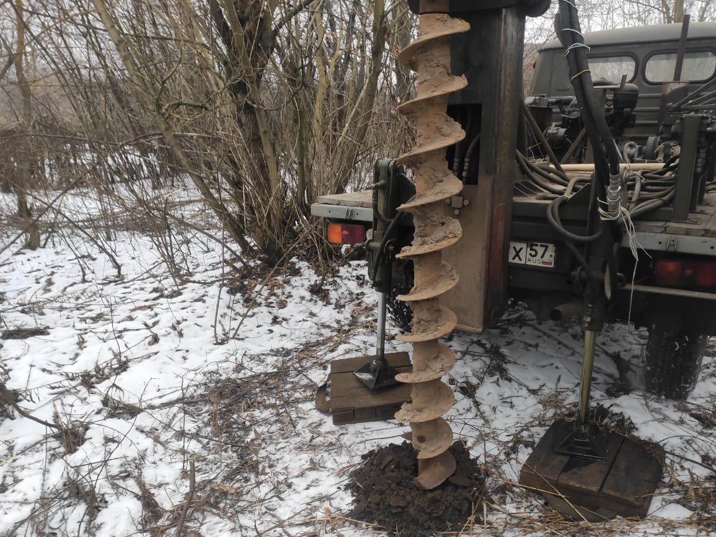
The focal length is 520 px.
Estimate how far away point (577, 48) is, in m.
1.871
